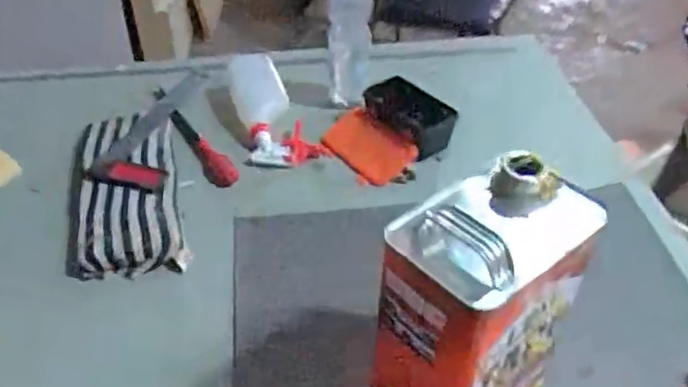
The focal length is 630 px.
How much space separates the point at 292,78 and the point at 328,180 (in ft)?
1.129

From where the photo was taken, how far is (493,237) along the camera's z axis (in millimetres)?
467

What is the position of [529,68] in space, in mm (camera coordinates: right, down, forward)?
(346, -233, 1207)

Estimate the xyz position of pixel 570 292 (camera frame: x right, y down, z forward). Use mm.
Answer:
(193, 85, 549)

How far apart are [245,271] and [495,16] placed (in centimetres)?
151.1

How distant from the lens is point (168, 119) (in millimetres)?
1058

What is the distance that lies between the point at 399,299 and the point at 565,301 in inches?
5.93

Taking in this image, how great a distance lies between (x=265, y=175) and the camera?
94.5 cm

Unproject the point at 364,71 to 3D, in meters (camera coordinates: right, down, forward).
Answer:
(0.033, -0.199, 1.035)

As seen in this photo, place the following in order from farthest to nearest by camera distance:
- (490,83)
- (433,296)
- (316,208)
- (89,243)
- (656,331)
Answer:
(490,83) → (316,208) → (89,243) → (656,331) → (433,296)

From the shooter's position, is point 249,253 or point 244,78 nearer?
point 249,253

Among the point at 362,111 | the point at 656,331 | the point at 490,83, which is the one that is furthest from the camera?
the point at 490,83

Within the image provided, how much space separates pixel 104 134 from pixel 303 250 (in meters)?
0.359

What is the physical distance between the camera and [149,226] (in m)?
0.798

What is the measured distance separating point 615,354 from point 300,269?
416 millimetres

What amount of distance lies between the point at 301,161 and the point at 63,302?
0.436m

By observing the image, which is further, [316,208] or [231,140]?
[231,140]

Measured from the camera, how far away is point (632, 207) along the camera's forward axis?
0.803m

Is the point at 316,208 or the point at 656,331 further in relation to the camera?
the point at 316,208

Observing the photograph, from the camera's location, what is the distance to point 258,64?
1.077 m

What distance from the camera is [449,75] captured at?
1197mm

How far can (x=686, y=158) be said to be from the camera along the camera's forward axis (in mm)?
1960

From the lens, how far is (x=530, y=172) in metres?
0.526
